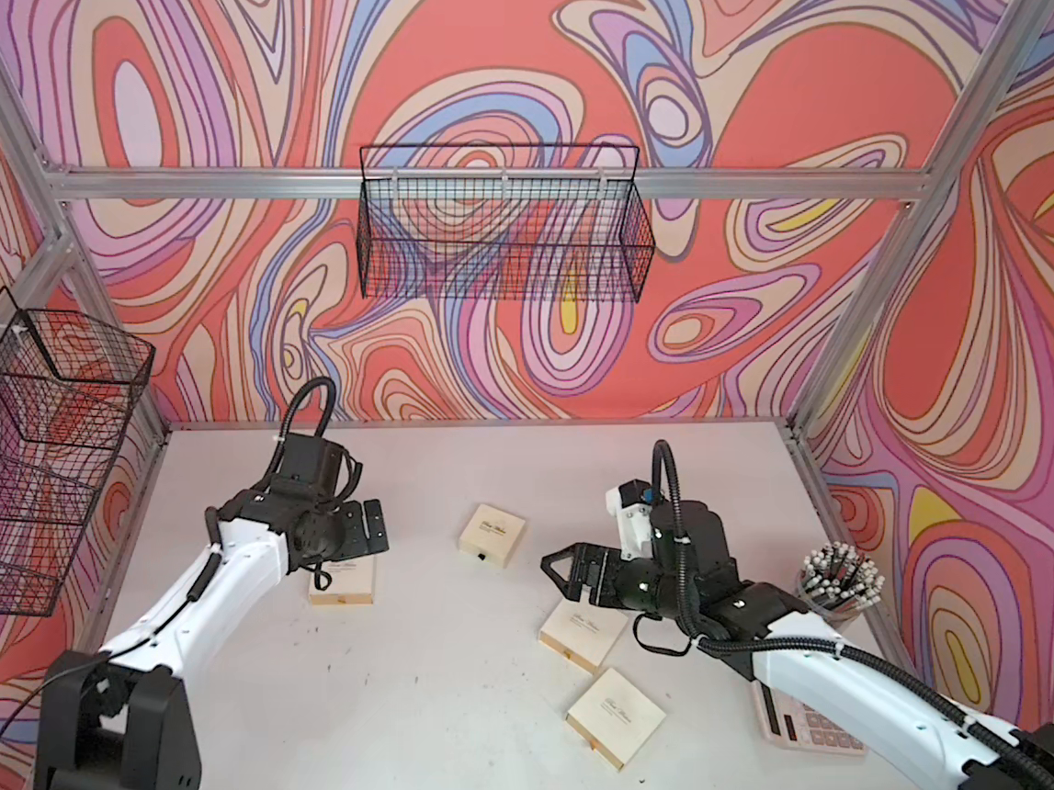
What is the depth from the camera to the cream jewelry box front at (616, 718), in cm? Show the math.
Real span ~ 9.5 cm
Edges: (591, 744), (641, 691)
Span in pixels = sqrt((641 - 591)**2 + (744 - 691)**2) = 73 px
Focal length ~ 670 px
Depth = focal length * real span / span in pixels = 670 * 9.5 / 73 = 87.2 cm
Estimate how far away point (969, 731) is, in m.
0.457
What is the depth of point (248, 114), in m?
0.863
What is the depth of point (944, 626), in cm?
91.1
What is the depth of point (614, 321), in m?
1.114
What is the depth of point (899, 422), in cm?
100.5
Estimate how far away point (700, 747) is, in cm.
86.3
